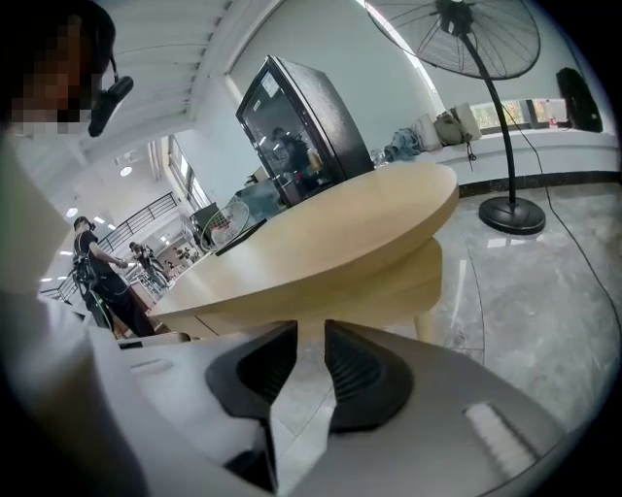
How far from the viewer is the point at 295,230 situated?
0.723 feet

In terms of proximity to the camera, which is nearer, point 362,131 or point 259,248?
point 259,248

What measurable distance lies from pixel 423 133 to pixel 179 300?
146.9cm

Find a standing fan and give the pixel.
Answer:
(487,58)

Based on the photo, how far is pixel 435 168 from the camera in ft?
0.535

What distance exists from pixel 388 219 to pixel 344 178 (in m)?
0.492

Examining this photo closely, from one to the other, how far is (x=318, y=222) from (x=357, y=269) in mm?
121

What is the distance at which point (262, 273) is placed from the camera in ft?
0.455

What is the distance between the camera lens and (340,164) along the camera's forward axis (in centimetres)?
51.3

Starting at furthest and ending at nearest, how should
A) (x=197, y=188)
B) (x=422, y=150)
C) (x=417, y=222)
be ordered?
(x=197, y=188)
(x=422, y=150)
(x=417, y=222)

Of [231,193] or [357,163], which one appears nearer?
[357,163]

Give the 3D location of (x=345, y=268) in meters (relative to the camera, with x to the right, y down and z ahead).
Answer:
(0.022, 0.012, 0.088)

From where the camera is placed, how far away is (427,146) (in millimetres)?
731

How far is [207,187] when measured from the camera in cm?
292.4

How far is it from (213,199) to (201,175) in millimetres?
640

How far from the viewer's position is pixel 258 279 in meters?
0.132

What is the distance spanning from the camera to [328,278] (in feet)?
0.303

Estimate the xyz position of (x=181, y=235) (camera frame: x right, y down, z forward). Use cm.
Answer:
(-534.0, -59.2, 501.1)
